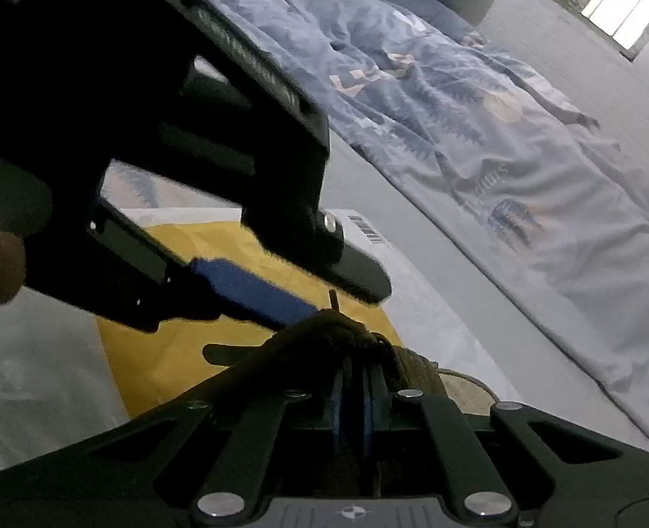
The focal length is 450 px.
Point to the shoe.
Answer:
(416, 370)

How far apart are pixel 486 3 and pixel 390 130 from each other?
32.09 inches

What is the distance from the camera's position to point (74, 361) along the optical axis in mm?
174

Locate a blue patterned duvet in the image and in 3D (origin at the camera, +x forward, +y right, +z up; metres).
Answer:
(504,145), at (0.722, 0.310, 0.205)

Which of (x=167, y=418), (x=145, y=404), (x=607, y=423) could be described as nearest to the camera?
(x=167, y=418)

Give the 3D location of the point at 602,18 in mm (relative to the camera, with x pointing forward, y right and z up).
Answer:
(1064, 853, 771)

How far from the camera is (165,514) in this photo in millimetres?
52

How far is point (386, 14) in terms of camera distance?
98.1cm

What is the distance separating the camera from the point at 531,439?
0.229 ft

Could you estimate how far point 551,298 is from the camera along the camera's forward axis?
581 millimetres

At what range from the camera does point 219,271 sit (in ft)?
0.506

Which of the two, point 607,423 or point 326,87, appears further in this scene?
point 326,87

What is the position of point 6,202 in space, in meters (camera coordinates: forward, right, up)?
(0.085, -0.074, 0.014)

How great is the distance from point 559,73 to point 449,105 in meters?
0.583

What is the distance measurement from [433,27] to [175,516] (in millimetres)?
1287

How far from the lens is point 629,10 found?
1019 millimetres

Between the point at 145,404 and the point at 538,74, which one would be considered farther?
the point at 538,74

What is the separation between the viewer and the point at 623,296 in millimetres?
622

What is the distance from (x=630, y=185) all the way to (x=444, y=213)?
0.592 m
